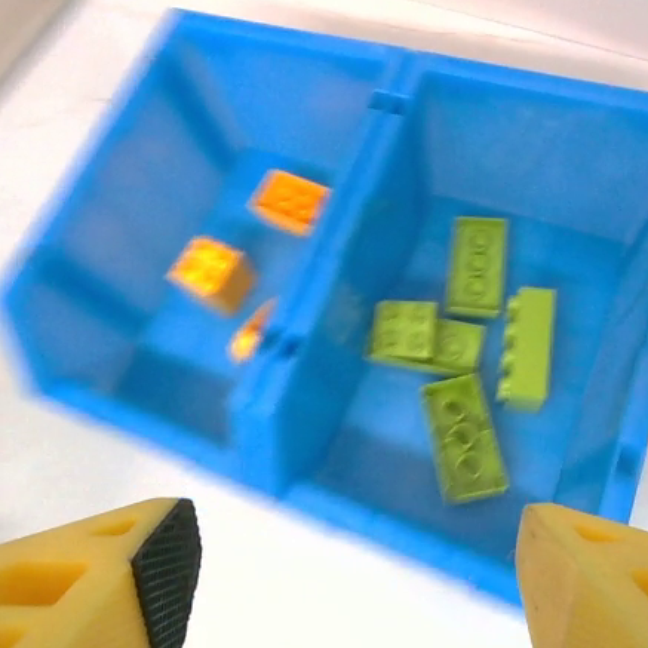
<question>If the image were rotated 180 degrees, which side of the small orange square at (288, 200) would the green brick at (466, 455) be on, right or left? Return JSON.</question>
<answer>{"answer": "left"}</answer>
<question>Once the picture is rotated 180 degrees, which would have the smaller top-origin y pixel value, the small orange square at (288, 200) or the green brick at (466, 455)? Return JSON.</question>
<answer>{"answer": "the green brick"}</answer>
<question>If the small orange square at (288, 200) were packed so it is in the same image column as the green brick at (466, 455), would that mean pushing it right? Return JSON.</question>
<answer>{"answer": "yes"}</answer>
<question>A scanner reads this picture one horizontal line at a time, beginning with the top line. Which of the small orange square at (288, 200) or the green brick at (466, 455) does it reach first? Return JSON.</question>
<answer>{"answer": "the small orange square"}</answer>
